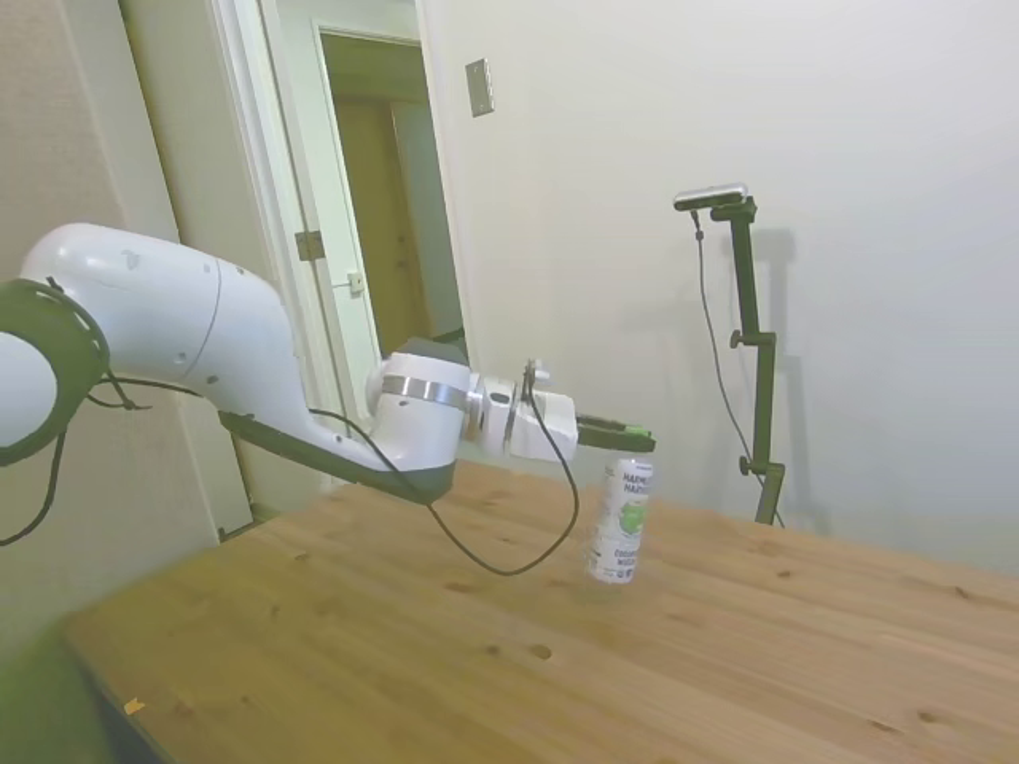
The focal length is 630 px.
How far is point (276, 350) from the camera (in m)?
0.530
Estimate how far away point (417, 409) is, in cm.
65.5
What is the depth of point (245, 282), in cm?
51.6
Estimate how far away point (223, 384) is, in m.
0.516
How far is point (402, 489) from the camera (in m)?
0.642
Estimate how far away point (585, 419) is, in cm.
79.4
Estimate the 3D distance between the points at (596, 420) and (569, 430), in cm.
10.9
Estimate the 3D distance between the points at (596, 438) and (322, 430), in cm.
32.7
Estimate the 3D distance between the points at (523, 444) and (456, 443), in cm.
7.4
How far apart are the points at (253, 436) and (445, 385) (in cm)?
19.9
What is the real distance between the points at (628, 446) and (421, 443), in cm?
26.0
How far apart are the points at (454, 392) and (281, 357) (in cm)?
19.7
